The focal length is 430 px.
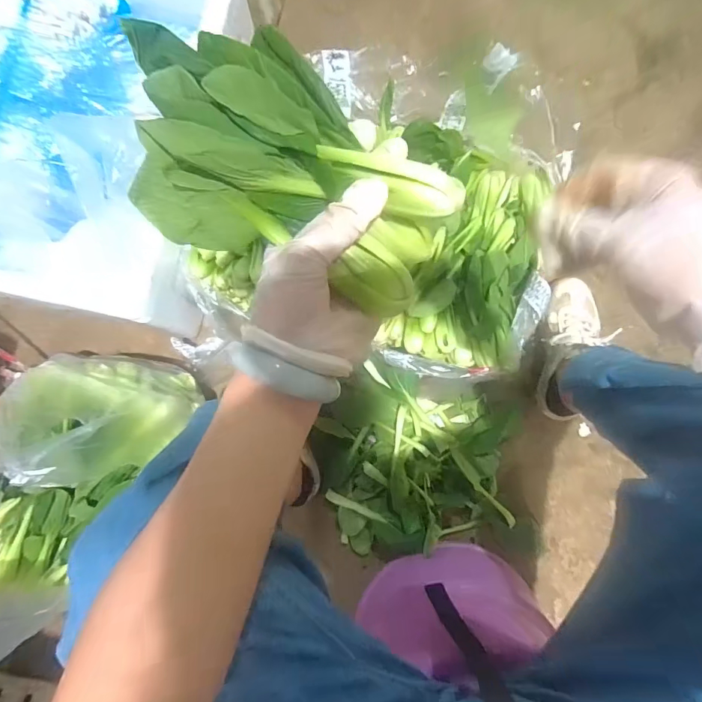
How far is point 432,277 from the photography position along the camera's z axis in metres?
0.613

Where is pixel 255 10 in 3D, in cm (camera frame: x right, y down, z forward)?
(-17.1, -60.6, 76.9)

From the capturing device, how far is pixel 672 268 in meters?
0.220

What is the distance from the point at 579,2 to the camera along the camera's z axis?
2.588 ft

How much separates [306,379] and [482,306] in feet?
1.420

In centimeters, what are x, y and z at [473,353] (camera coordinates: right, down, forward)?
(17.7, 0.4, 61.3)

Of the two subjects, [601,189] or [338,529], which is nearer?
[601,189]

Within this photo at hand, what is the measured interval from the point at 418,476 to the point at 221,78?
623 mm

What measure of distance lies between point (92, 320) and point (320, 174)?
0.689m

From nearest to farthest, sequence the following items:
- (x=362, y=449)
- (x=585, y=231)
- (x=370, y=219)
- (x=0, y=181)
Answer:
(x=370, y=219)
(x=585, y=231)
(x=0, y=181)
(x=362, y=449)

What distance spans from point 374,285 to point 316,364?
60mm

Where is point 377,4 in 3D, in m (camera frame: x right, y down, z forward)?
(0.053, -0.673, 0.835)

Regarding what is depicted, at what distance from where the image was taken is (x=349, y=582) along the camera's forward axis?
27.65 inches

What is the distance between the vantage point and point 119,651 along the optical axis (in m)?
0.193

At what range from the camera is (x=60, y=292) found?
1.903ft

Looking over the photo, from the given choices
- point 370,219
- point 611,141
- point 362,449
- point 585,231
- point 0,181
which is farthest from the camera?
point 611,141

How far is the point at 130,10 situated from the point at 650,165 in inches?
33.32

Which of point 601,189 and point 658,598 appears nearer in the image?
point 601,189

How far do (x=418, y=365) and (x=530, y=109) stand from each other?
0.390 meters

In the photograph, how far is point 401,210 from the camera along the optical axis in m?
0.230

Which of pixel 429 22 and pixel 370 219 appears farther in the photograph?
pixel 429 22

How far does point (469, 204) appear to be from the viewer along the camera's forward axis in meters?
0.654

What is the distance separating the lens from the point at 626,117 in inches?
30.48
